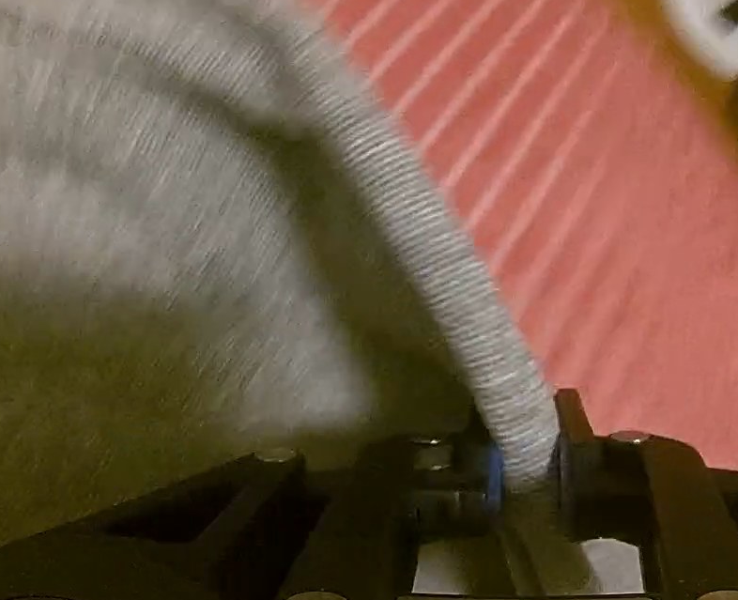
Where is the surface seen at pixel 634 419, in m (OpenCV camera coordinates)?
(0.091, 0.043, 0.229)

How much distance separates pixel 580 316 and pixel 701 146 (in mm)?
116

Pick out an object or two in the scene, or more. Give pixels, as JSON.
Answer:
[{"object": "pants", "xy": [78, 142]}]

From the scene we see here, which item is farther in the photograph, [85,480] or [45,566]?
[85,480]

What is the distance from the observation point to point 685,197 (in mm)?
265

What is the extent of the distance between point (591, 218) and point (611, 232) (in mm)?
10

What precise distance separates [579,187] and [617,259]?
30 millimetres

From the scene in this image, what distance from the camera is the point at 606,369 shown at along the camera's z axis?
229mm

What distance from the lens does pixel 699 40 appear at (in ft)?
3.870

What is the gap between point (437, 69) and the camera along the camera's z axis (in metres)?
0.224

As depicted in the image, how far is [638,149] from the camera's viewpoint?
10.14 inches

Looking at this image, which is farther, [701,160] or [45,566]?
[701,160]

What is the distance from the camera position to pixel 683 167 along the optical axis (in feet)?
0.881

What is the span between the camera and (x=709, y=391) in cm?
24.7

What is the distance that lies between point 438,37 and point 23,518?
193 mm

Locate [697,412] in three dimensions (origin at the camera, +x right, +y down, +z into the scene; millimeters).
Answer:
(122, 45, 242)

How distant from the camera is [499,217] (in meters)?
0.223
